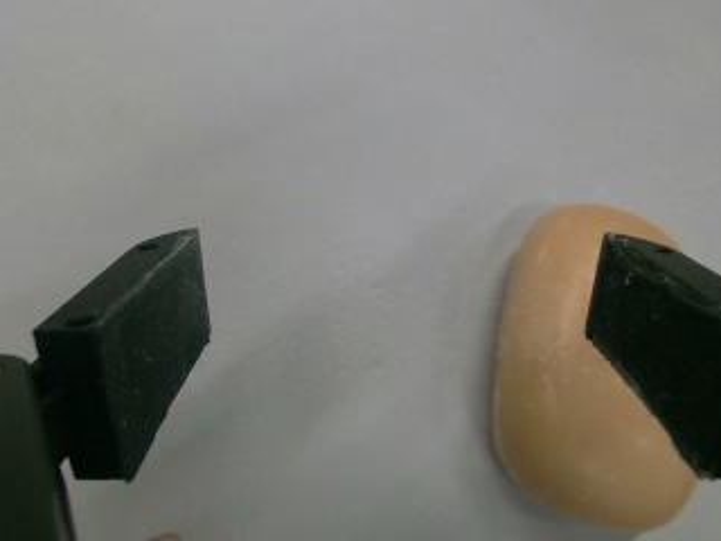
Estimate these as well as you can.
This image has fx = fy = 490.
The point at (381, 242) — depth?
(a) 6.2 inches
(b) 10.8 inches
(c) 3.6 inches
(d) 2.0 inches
a
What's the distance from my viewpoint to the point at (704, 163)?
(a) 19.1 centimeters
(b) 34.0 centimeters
a
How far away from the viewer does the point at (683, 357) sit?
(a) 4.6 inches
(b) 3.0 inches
b
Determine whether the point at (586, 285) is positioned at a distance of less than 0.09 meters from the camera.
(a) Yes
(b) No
b
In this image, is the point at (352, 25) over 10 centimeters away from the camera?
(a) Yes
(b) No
a
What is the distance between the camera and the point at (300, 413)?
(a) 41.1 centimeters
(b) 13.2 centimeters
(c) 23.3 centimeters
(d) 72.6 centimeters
b
